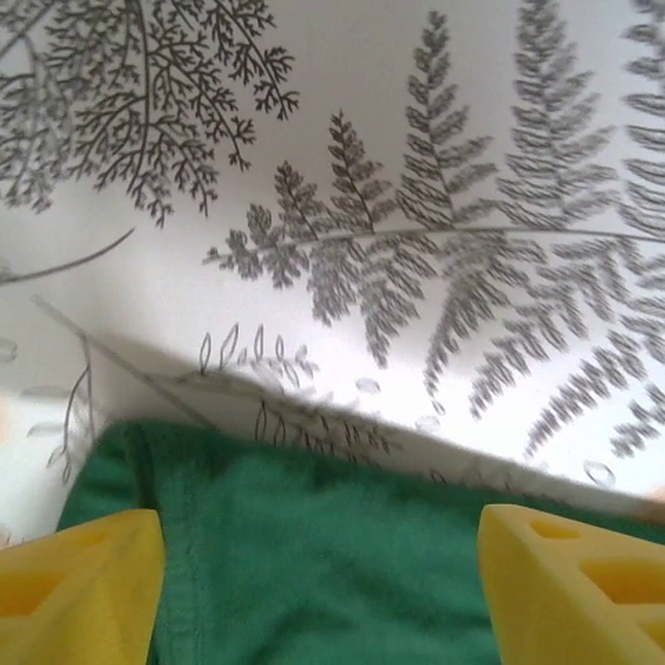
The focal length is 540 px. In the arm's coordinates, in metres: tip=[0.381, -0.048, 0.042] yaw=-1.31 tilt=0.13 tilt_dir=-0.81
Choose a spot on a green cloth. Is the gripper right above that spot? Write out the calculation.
Green cloth: at (308, 557)
Going straight down, the gripper lands at: (308, 457)
Offset right in the image ≈ -0.001 m
Offset up in the image ≈ -0.026 m
Image right, in the arm's axes = (cos(yaw), sin(yaw)) = (cos(-1.31), sin(-1.31)) = (0.258, -0.966)
Image up, in the arm's axes = (-sin(yaw), cos(yaw)) = (0.966, 0.258)
Move = offset right × image right + offset up × image up = -0.001 × (0.258, -0.966) + (-0.026) × (0.966, 0.258) = (-0.025, -0.006) m
Target = tip + move = (0.381, -0.048) + (-0.025, -0.006) = (0.356, -0.054) m
Length of the move = √((-0.025)² + (-0.006)²) = 0.026 m
Lined up (within 0.02 m)? 0.026 ≥ 0.02, so no
